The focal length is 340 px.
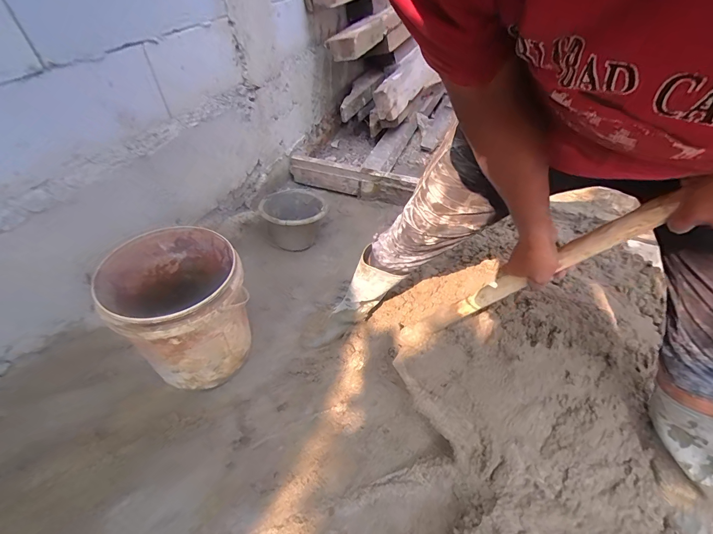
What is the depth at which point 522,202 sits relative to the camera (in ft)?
1.579

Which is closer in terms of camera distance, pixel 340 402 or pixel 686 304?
pixel 686 304

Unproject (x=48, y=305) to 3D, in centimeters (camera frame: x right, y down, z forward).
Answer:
(-81.2, 10.1, 89.4)

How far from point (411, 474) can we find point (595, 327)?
0.576m

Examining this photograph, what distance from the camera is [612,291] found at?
95.2 cm

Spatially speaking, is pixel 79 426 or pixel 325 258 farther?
pixel 325 258

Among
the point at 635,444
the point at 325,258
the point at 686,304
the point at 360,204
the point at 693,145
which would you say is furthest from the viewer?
the point at 360,204

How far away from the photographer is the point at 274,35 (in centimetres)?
134.5

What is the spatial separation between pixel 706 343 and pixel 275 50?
5.135 ft

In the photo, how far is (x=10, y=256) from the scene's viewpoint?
0.781 m

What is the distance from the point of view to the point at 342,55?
144.1cm

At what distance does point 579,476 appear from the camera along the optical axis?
2.312 feet

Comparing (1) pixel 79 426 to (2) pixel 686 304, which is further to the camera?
(1) pixel 79 426

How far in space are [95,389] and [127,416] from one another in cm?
14.0

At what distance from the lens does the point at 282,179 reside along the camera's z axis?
61.71 inches

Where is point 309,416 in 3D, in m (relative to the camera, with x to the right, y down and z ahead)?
(-0.127, 0.404, 0.912)

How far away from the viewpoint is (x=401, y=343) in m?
0.934

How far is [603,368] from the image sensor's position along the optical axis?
0.768m

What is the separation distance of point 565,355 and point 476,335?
19.7 centimetres

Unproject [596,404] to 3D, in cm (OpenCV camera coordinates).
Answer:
(51.7, 29.7, 72.9)

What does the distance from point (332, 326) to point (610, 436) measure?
2.360 feet

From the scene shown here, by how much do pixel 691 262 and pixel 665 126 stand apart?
392 mm

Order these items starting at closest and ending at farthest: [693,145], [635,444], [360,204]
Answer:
1. [693,145]
2. [635,444]
3. [360,204]
